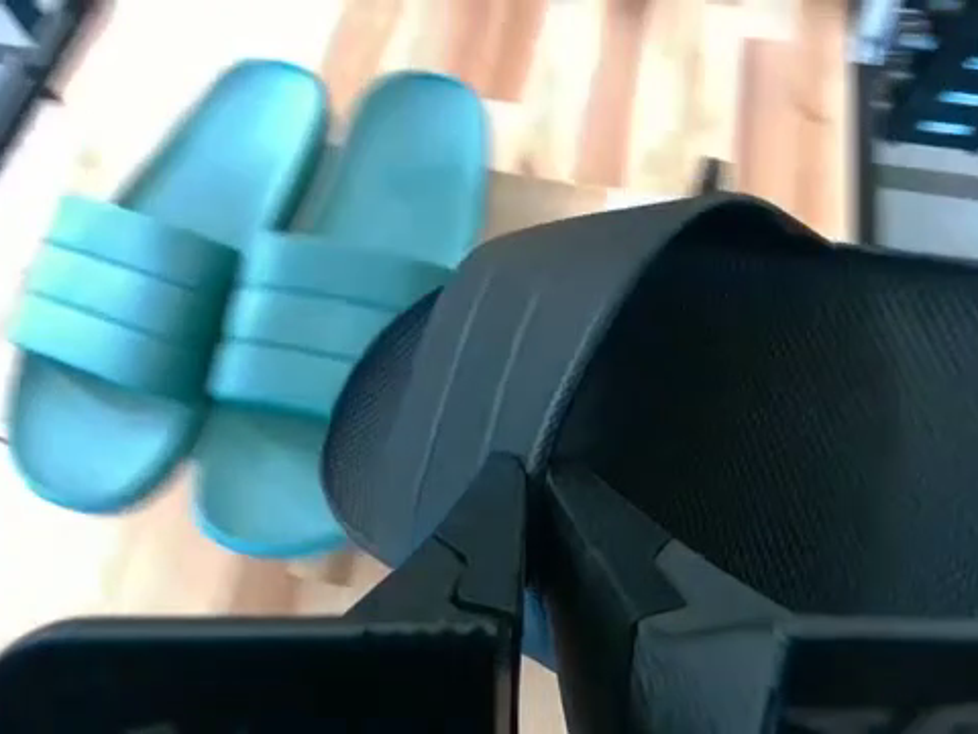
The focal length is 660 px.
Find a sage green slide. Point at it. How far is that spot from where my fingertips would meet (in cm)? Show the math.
Where the fingertips would meet: at (542, 488), depth ≈ 11.0 cm
Sage green slide: at (135, 272), depth ≈ 27.9 cm
Forward = object depth - fingertip depth = 27.9 - 11.0 = 16.9 cm
Right of the fingertips ≈ -15.7 cm
Down from the fingertips ≈ -6.2 cm
Distance = √(forward² + right² + down²) = √(16.9² + (-15.7)² + (-6.2)²) = 23.9 cm
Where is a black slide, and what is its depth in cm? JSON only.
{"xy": [846, 406], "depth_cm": 14.5}
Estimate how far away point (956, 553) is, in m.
0.139
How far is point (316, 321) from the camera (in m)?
0.273
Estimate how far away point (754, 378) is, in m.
0.147
